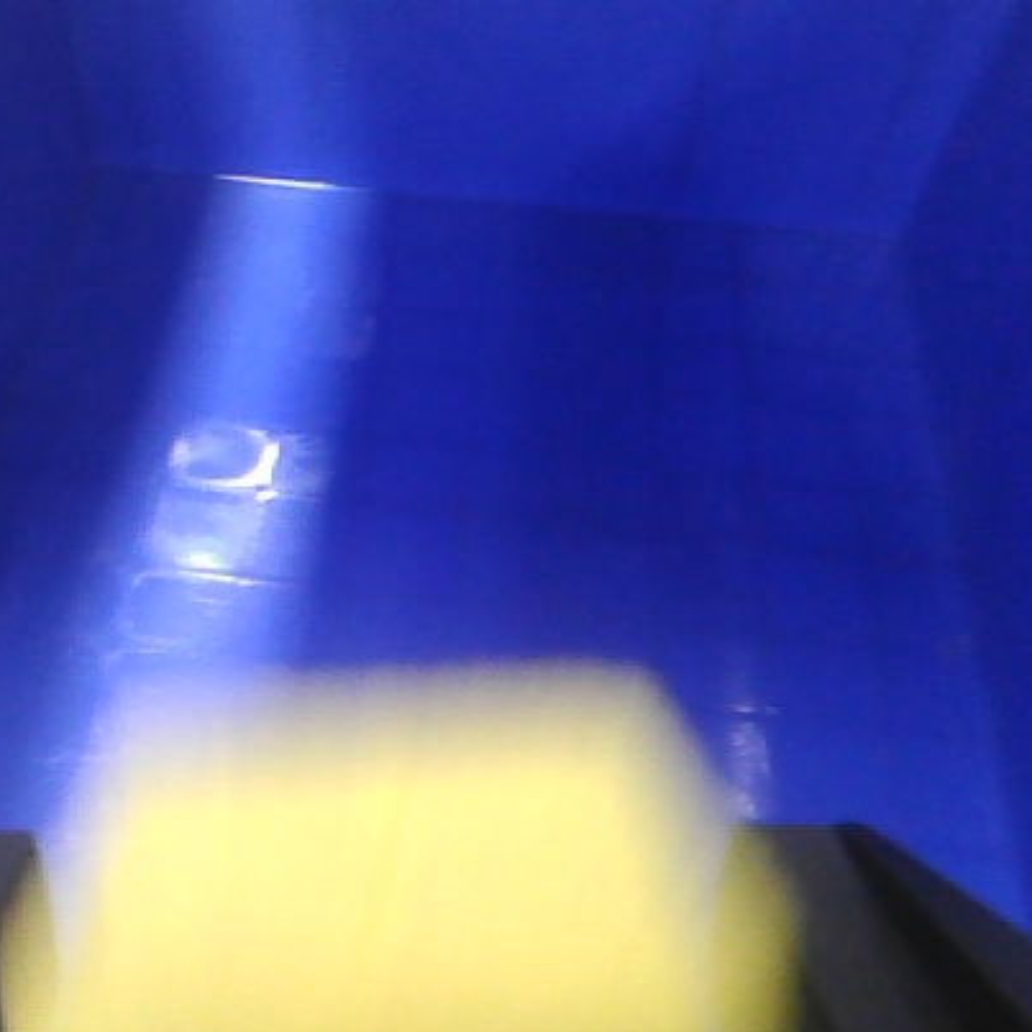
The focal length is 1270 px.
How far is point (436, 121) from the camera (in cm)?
46.4
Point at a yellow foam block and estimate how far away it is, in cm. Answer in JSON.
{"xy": [398, 974], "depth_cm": 9.5}
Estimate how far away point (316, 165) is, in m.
0.484
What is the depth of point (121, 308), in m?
0.450
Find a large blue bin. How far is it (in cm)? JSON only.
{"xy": [16, 357], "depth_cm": 42.5}
